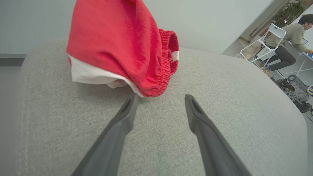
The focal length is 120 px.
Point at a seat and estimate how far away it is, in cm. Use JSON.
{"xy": [220, 110], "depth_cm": 23.1}
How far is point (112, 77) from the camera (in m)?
0.110
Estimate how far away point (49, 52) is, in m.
0.191
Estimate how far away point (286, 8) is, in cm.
270.9
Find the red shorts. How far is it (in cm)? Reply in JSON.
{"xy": [122, 46], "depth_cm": 12.0}
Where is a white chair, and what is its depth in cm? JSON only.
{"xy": [275, 30], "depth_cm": 200.9}
